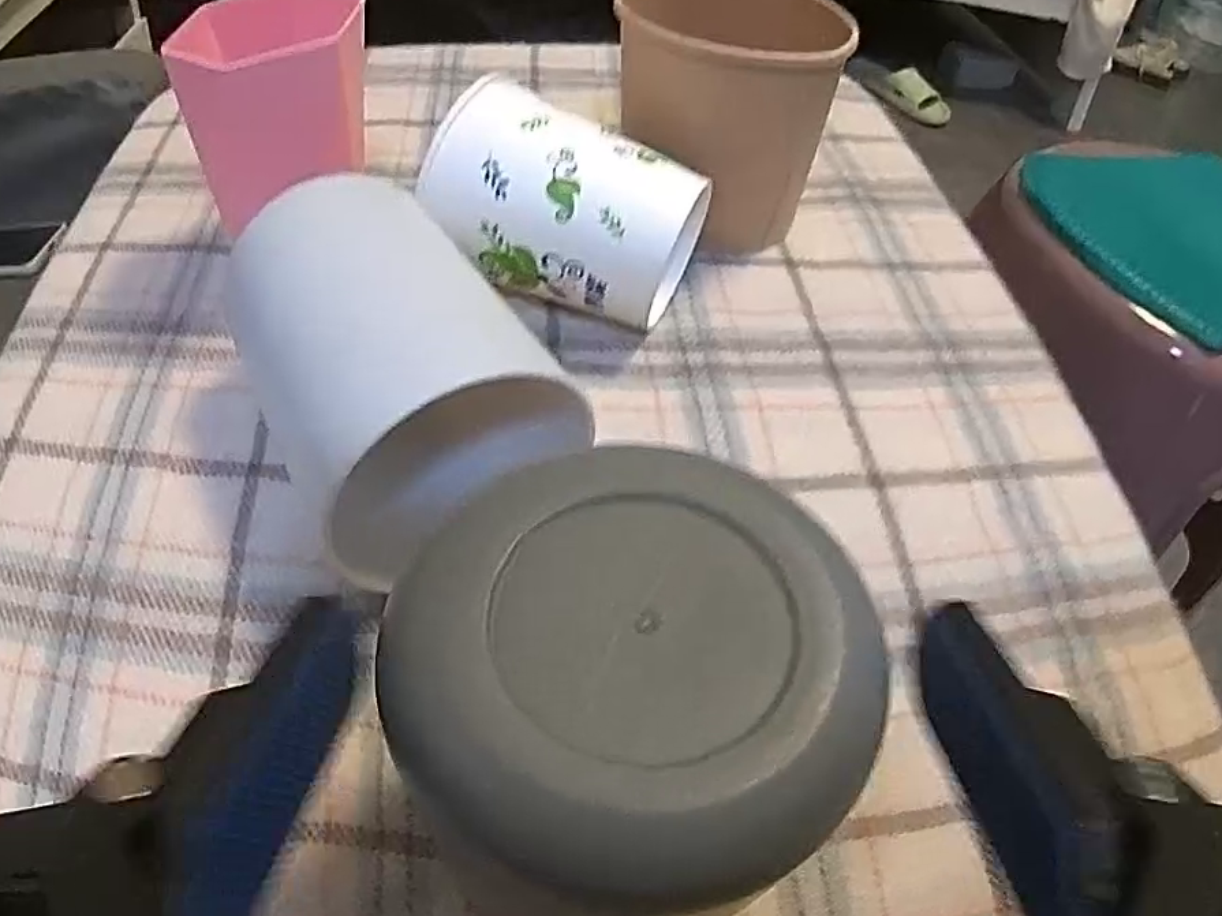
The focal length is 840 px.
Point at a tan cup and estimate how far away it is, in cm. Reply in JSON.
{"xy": [735, 93], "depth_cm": 26.5}
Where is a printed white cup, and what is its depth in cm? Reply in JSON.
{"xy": [561, 205], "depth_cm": 24.6}
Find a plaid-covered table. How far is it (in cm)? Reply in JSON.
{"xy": [802, 408], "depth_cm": 26.4}
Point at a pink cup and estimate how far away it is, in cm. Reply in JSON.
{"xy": [269, 108], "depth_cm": 22.9}
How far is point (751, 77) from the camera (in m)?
0.260
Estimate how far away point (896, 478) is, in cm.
24.6
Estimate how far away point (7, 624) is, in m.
0.179
